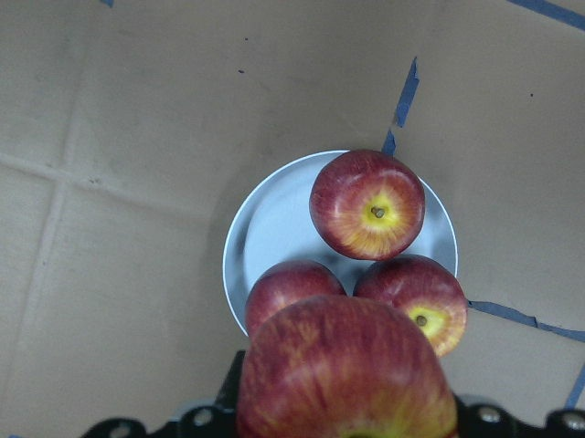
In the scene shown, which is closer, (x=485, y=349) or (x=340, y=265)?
(x=340, y=265)

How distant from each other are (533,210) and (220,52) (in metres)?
0.28

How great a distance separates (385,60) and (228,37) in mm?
119

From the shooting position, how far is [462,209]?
13.65 inches

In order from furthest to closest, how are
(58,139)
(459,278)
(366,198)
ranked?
(459,278) → (58,139) → (366,198)

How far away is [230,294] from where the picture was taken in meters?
0.33

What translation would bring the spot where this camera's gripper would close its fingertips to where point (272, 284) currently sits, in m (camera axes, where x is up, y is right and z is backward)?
(0.013, -0.027, -0.137)

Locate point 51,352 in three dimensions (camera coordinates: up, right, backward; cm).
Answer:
(-11.0, -20.2, -35.2)

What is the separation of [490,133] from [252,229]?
8.02 inches

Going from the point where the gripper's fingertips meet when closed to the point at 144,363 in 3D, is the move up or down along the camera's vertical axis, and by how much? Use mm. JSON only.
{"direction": "down", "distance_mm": 63}

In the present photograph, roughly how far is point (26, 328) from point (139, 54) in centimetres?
24.0

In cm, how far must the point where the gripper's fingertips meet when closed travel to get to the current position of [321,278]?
14.2

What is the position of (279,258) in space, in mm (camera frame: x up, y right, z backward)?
(-31, -12, -342)

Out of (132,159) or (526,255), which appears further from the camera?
(526,255)

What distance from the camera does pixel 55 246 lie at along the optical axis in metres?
0.34

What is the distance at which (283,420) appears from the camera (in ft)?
0.34

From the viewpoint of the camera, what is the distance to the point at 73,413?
36.2 centimetres

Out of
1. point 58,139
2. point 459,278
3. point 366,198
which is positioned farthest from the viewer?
point 459,278

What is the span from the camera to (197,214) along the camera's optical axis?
1.110ft

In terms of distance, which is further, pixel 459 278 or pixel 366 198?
pixel 459 278

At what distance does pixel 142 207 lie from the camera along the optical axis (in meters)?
0.34

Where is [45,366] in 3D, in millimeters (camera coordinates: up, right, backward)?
(-122, -208, -354)

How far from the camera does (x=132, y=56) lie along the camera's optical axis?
0.32m

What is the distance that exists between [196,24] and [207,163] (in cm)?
10.3

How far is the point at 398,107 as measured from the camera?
33.1 cm

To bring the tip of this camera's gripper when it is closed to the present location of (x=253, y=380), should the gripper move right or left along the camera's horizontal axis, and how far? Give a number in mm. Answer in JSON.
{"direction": "left", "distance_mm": 23}

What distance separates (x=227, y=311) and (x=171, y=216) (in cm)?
9.1
